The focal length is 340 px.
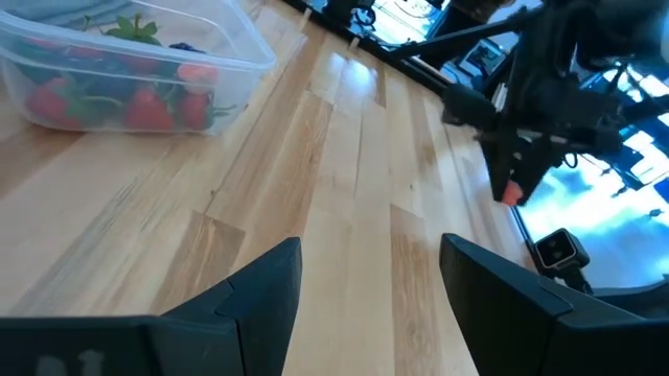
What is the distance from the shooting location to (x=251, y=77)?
10.07 inches

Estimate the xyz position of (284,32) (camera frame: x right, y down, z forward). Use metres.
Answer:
(-0.086, -0.259, 0.550)

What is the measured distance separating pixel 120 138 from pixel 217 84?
0.09 m

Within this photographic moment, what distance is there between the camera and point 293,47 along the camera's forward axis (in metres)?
0.53

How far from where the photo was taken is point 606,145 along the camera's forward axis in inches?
13.77

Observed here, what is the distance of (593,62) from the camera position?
32.7 centimetres

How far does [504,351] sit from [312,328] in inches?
6.94

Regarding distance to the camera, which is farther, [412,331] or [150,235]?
[412,331]

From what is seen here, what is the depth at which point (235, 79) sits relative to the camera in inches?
9.88

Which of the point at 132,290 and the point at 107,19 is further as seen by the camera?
the point at 107,19

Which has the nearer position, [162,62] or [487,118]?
[162,62]

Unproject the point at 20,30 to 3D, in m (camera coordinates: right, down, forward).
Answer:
(-0.155, -0.079, 0.165)

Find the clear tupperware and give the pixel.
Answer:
[115,63]

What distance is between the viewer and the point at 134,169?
24.2 cm

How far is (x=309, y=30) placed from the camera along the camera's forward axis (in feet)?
2.02

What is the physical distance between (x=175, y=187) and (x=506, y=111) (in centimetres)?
32.9

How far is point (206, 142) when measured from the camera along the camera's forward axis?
295 mm

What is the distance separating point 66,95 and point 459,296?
0.24m
